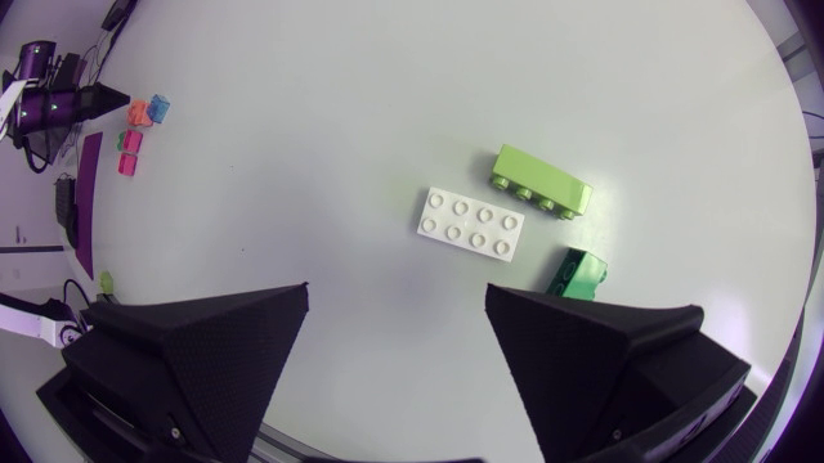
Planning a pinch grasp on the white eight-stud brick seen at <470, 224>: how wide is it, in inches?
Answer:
approximately 1.2 in
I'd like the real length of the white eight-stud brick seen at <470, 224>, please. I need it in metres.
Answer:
approximately 0.063 m
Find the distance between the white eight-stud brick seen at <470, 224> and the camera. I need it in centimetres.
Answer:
approximately 17.7 cm
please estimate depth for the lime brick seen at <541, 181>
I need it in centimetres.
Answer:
approximately 15.7 cm
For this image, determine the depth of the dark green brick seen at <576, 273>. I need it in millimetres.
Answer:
approximately 150 mm
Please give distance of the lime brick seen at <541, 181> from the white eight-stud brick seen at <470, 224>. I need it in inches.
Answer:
approximately 2.0 in
